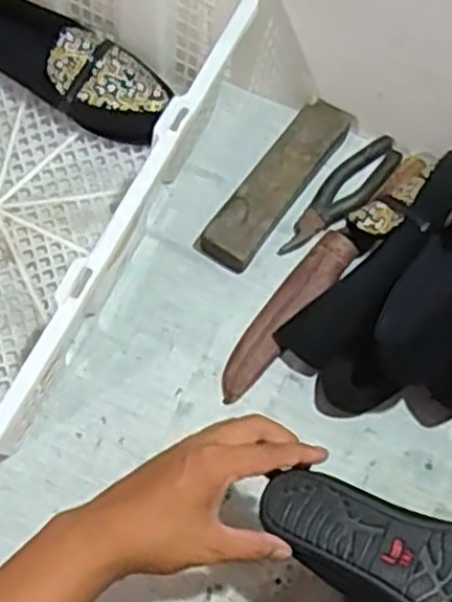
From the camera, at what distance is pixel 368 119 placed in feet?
2.668

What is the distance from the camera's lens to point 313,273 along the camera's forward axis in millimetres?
752

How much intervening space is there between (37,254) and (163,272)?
125mm

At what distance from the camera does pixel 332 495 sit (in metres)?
0.544

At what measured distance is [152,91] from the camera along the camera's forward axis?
772 mm

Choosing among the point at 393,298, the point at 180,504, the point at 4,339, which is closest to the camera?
the point at 180,504

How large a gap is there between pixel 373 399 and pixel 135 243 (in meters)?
0.274

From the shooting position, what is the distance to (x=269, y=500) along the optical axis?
1.798ft

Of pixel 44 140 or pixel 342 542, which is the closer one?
pixel 342 542

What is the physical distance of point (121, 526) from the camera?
1.586ft

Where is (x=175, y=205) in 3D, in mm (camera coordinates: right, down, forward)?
(-52, -96, 796)

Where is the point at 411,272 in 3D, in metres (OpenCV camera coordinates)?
(0.160, -0.024, 0.680)

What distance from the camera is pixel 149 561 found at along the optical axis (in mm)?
485

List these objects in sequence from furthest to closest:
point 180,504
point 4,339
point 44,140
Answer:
point 44,140 > point 4,339 > point 180,504

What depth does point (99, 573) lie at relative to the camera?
468mm

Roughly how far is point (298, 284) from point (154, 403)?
0.178m

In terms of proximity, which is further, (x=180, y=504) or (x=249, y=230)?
(x=249, y=230)

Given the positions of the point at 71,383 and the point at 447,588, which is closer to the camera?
the point at 447,588

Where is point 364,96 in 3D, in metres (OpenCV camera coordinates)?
(0.137, -0.201, 0.785)

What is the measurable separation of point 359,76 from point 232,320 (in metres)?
0.263

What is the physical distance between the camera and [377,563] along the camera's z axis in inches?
20.27

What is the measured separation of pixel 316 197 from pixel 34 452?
37.2 cm

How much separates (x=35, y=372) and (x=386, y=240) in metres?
0.350
